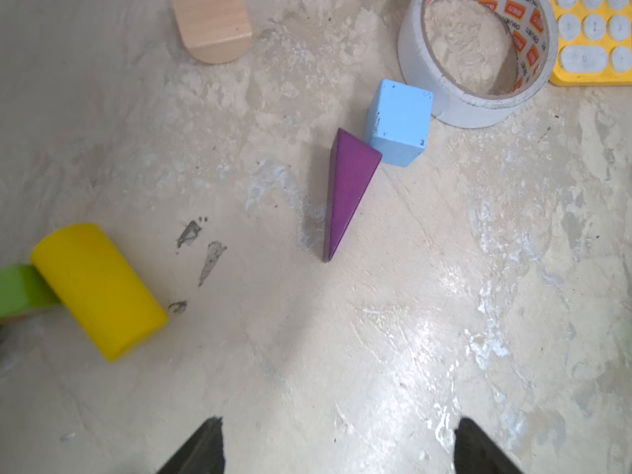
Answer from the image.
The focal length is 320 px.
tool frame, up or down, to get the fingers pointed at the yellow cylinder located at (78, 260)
up
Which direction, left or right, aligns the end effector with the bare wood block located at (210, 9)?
left
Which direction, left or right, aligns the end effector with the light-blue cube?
right
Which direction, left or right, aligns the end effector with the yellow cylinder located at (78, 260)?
left
